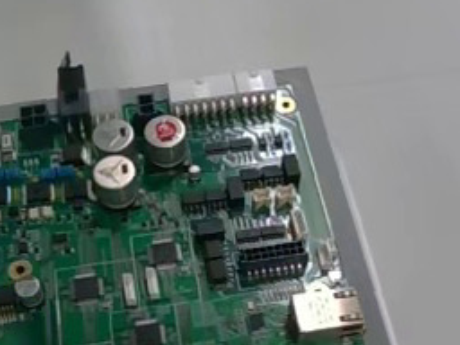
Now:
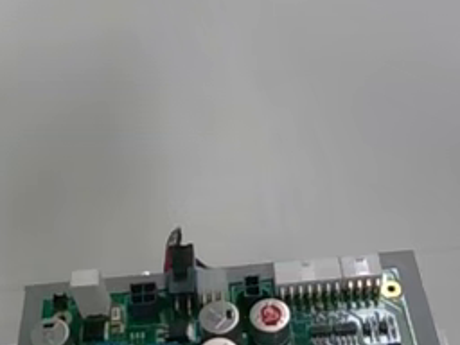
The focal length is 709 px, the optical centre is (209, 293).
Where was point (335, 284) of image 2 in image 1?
[229, 101]
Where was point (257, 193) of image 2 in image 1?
[153, 33]
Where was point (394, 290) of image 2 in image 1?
[288, 105]
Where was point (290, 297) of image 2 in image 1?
[185, 116]
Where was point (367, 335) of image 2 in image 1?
[263, 149]
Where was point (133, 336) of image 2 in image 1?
[27, 163]
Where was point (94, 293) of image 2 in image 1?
out of view
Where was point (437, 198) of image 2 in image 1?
[335, 34]
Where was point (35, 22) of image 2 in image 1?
out of view
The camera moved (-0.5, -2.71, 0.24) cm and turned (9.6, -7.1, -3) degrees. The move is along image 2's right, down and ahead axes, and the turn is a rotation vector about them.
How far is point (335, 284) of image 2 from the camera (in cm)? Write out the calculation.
Same point in image 1: (229, 101)
Lens distortion: small
Corrected for the turn = (229, 101) rotated by (-9.6, 7.1, 3) degrees = (323, 226)
Shift in y = 226 - 284 = -58 px
Pixels from centre = 226 - 293 = -67 px
Depth = (focal length * move down - pixels from centre * move ahead) / shift = (709 * (-2.71) - (-67) * 0.24) / (-58) = (-1921.39 - (-16.08)) / (-58) = -1905.31 / (-58) = 32.9 cm
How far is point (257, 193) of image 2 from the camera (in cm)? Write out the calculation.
Same point in image 1: (153, 33)
Lens distortion: small
Corrected for the turn = (153, 33) rotated by (-9.6, 7.1, 3) degrees = (252, 161)
Shift in y = 161 - 193 = -32 px
Pixels from centre = 161 - 293 = -132 px
Depth = (focal length * move down - pixels from centre * move ahead) / shift = (709 * (-2.71) - (-132) * 0.24) / (-32) = (-1921.39 - (-31.68)) / (-32) = -1889.71 / (-32) = 59.1 cm
